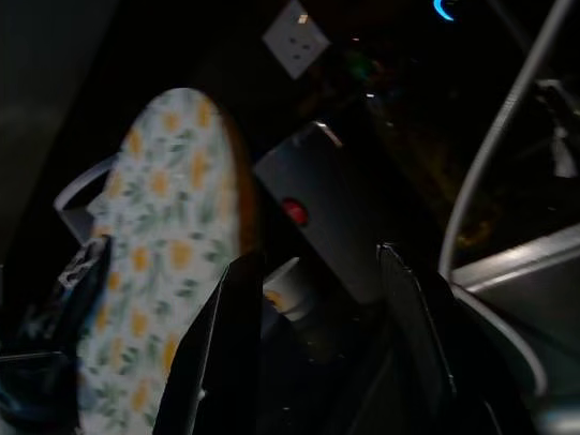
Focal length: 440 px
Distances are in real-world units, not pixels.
Give an estimate of the distance between the spot at pixel (279, 281) and the spot at pixel (540, 351).
=> 36.9 cm
What is the true 3D distance from the spot at pixel (328, 170) to the spot at pixel (550, 259)?
=> 25.5 cm
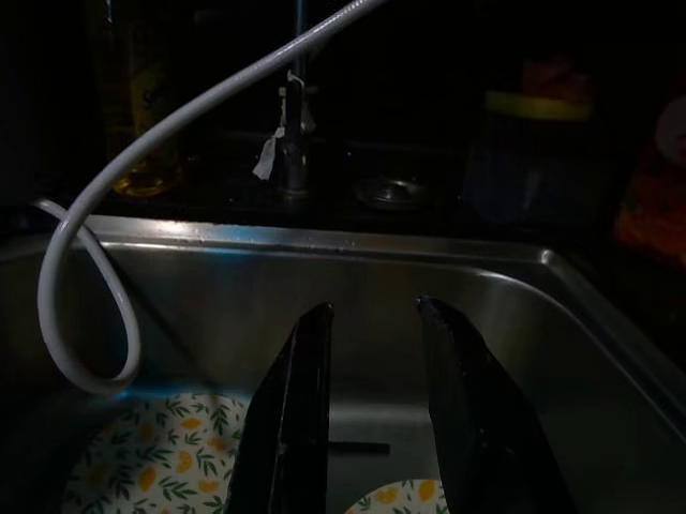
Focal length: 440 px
Give an estimate of the distance between the spot at pixel (84, 373) and the spot at pixel (403, 271).
=> 26.1 cm
What is the true 3D distance from the spot at pixel (281, 314) to the spot at pixel (64, 210)?
=> 21.5 cm
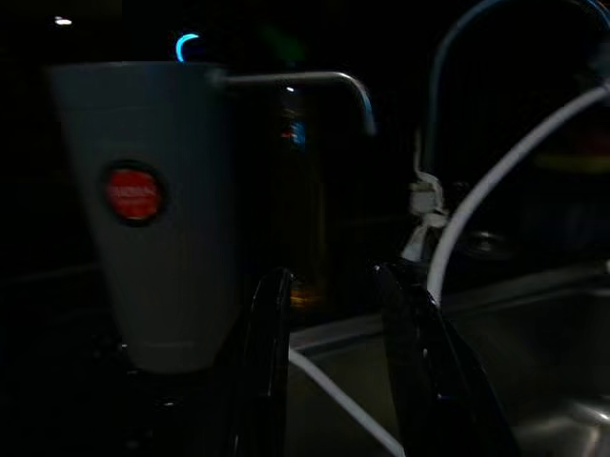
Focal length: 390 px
Give an estimate of the distance between the spot at pixel (286, 113) and the spot at pixel (317, 237).
=> 12.4 cm
What is the true 3D distance from the spot at pixel (172, 342) to the spot at pixel (88, 198)?
=> 12.5 cm
